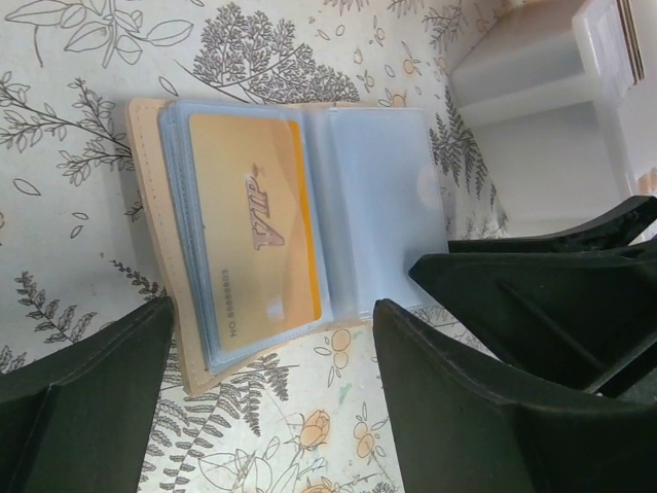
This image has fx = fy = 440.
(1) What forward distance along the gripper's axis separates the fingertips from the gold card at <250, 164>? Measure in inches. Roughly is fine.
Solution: I'd say 2 inches.
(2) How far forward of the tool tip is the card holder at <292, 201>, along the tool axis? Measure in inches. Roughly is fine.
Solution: Approximately 2 inches.
